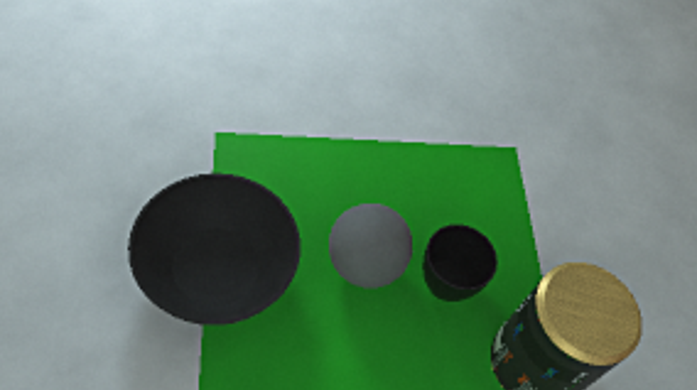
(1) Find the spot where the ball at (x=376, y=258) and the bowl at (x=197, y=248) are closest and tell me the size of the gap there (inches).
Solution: 0.9
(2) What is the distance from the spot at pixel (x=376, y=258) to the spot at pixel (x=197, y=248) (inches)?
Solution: 5.8
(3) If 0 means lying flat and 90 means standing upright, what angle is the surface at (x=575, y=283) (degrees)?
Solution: 0
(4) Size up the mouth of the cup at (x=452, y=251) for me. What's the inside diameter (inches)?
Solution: 2.1
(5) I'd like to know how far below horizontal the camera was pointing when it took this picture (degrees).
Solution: 57
